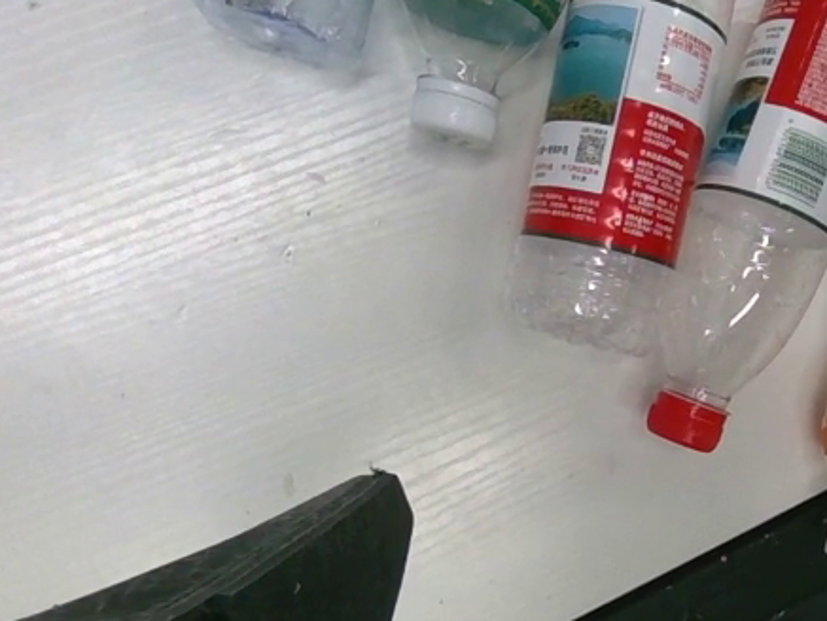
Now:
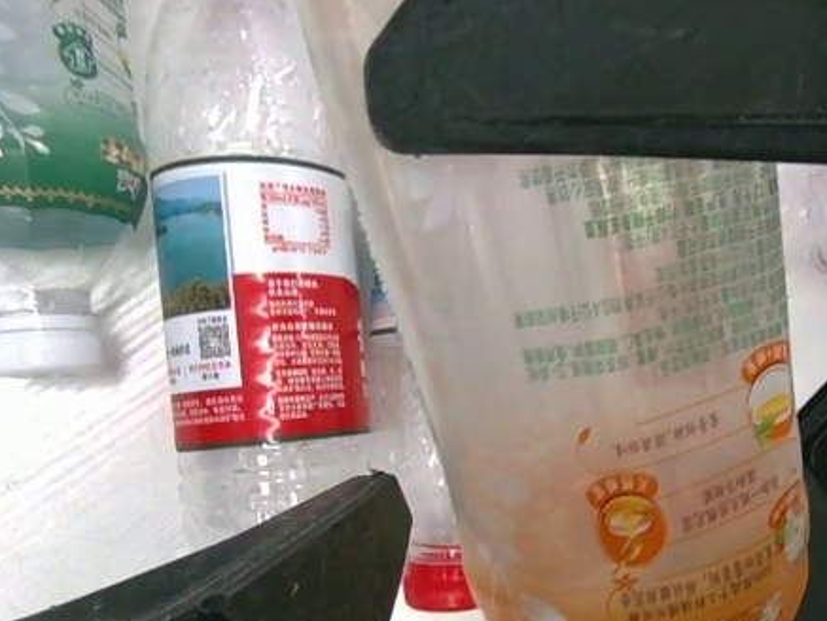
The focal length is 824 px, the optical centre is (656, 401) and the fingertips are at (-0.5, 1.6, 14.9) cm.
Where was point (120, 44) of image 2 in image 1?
out of view
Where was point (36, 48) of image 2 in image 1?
out of view
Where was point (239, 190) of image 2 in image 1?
[650, 27]
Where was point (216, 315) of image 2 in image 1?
[599, 127]
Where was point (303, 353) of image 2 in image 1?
[656, 182]
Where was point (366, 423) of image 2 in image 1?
[673, 261]
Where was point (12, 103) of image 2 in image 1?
out of view
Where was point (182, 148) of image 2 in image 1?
out of view
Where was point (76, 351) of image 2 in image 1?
[481, 124]
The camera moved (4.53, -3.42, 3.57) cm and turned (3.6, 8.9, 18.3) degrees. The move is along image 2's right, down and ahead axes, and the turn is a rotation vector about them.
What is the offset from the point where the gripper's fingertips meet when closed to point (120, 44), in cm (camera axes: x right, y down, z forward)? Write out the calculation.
Match in image 1: out of view, so can't triangulate
Estimated depth ≈ 26.3 cm
Right of the camera ≈ -17.4 cm
Down from the camera ≈ -11.5 cm
Offset = (right, down, depth) − fingertips = (-17.4, -11.5, 26.3) − (-0.5, 1.6, 14.9) = (-16.9, -13.1, 11.4) cm
Would closing now pinch that exact spot? no
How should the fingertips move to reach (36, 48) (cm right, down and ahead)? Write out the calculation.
Match in image 1: out of view, so can't triangulate
Estimated depth ≈ 23.2 cm
Right of the camera ≈ -17.7 cm
Down from the camera ≈ -10.1 cm
Offset = (right, down, depth) − fingertips = (-17.7, -10.1, 23.2) − (-0.5, 1.6, 14.9) = (-17.2, -11.7, 8.3) cm
Would closing now pinch that exact spot? no
